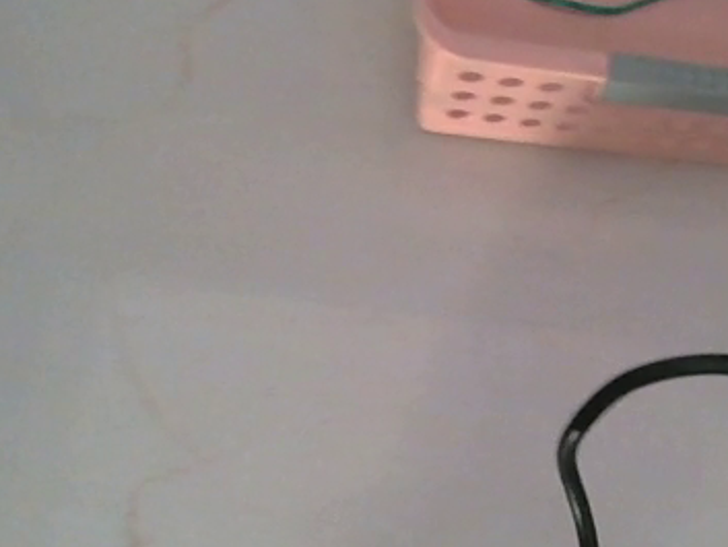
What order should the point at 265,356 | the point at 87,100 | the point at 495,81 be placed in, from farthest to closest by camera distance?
the point at 87,100, the point at 265,356, the point at 495,81

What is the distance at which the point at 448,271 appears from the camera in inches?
12.80

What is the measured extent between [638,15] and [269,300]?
0.21m

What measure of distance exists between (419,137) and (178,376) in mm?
136

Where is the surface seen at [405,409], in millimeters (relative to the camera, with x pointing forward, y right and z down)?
(309, 16, 52)

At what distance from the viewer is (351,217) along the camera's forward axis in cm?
33.0

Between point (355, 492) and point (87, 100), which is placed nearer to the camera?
point (355, 492)

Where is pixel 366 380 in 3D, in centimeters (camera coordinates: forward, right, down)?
(31.1, 0.1, 4.1)

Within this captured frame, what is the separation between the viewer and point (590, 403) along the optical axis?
0.31 metres

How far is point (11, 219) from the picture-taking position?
12.82 inches

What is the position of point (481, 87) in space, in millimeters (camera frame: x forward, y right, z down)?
(293, 43, -67)

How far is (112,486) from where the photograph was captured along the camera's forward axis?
29.8cm

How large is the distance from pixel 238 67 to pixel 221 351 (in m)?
0.12

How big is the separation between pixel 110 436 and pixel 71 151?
0.11 metres

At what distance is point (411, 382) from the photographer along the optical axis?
12.27 inches

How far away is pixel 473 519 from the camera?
0.30 m

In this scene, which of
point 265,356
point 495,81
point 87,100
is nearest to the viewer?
point 495,81

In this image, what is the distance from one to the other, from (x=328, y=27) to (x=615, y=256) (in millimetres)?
157

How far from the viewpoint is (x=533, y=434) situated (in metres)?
0.31

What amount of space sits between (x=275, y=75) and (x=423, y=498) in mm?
183

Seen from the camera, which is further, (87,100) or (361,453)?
(87,100)

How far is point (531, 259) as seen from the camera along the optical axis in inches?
12.90
